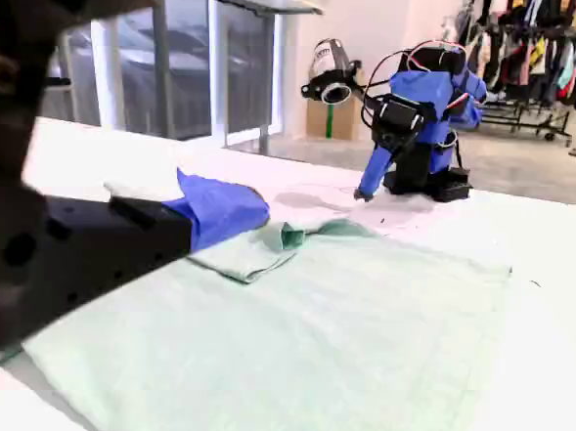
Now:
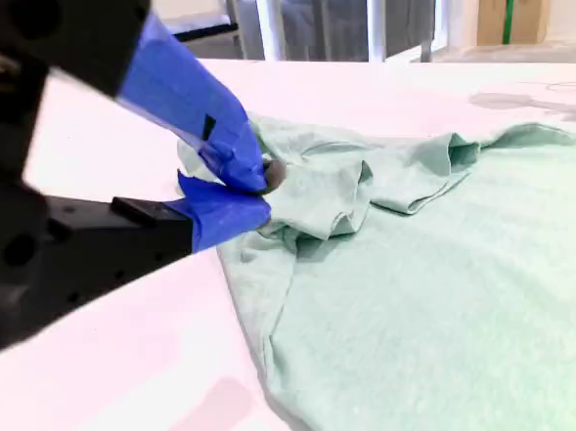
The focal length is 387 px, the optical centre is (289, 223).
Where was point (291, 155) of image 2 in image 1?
hidden
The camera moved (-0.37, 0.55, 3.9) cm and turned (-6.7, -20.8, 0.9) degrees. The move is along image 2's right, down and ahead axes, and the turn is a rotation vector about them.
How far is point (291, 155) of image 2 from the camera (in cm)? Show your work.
Match in image 1: hidden, so can't triangulate
Depth ≈ 18.9 cm
